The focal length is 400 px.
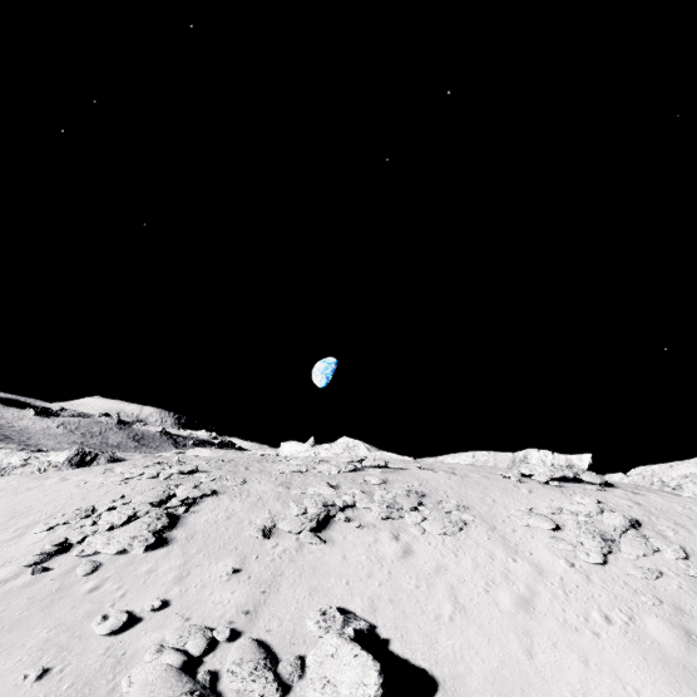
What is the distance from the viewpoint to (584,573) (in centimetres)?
1497

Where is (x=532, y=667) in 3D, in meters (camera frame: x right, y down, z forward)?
(5.11, 8.98, 10.84)

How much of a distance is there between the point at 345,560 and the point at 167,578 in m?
6.58

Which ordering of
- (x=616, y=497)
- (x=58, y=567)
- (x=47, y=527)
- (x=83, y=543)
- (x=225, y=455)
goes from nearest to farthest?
1. (x=58, y=567)
2. (x=83, y=543)
3. (x=47, y=527)
4. (x=616, y=497)
5. (x=225, y=455)

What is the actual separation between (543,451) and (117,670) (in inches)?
1256

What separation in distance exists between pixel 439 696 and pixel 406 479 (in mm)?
14299

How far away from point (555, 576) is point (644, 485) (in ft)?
54.4

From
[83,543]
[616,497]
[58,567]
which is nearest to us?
[58,567]

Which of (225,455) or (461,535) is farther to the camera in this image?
(225,455)

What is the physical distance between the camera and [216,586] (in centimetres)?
1357

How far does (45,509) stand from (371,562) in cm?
1860

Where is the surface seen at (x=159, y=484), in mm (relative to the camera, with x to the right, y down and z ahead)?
(-11912, 8795, 24640)

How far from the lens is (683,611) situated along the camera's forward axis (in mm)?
13079

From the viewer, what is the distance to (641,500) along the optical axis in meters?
21.0

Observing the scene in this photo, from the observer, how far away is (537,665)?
10.9m

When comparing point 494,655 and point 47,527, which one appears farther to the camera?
point 47,527

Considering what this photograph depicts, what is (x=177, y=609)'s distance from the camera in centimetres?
1238

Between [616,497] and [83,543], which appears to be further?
[616,497]

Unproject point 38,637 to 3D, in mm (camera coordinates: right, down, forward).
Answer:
(-9077, 8543, 11135)

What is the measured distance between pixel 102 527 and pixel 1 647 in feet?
23.2

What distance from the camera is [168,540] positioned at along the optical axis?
1643 cm

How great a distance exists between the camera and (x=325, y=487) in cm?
2145

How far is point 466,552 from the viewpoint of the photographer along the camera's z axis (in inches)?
639
